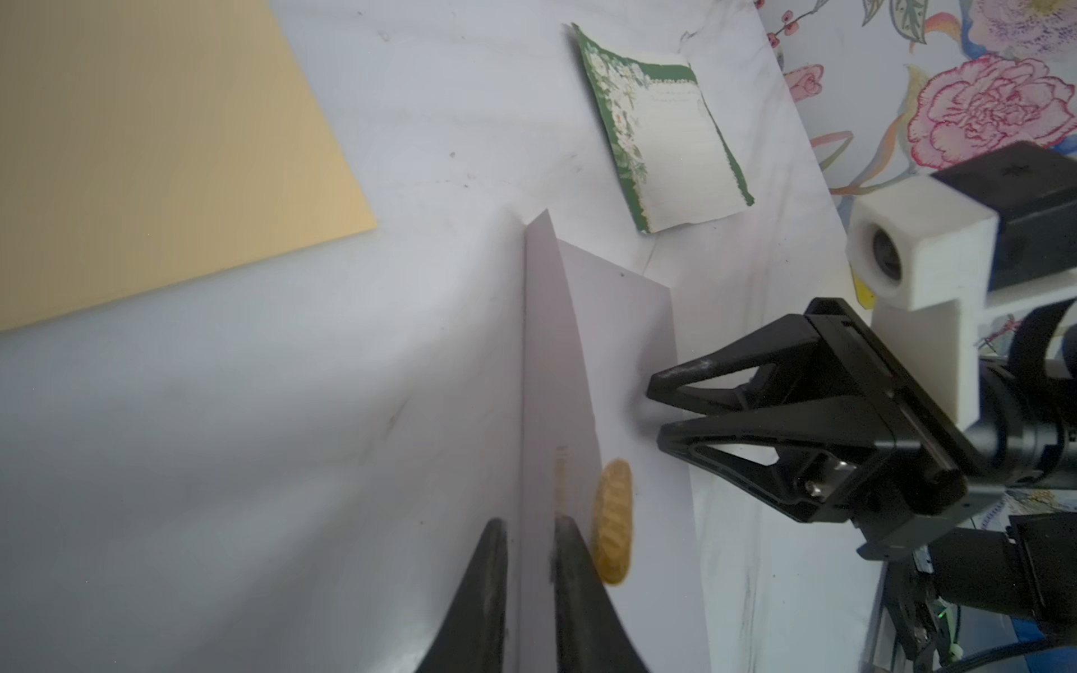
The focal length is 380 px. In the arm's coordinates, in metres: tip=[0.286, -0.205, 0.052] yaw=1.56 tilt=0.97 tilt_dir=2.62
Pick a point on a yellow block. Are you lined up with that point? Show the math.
Yellow block: pixel (174, 166)
Spot straight below the gripper: (461, 523)
Error right in the picture ≈ -0.093 m
Error up in the picture ≈ 0.090 m
Picture right, in the arm's axes = (cos(yaw), sin(yaw)) = (cos(1.56), sin(1.56)) = (0.011, 1.000)
Picture up, in the arm's axes = (-sin(yaw), cos(yaw)) = (-1.000, 0.011)
Move = error right × picture right + error up × picture up = -0.093 × (0.011, 1.000) + 0.090 × (-1.000, 0.011) = (-0.091, -0.092) m
Goal = tip + move = (0.286, -0.205) + (-0.091, -0.092) = (0.195, -0.297) m
Length of the move = √((-0.091)² + (-0.092)²) = 0.129 m
Lined up (within 0.02 m)? 0.129 ≥ 0.02, so no
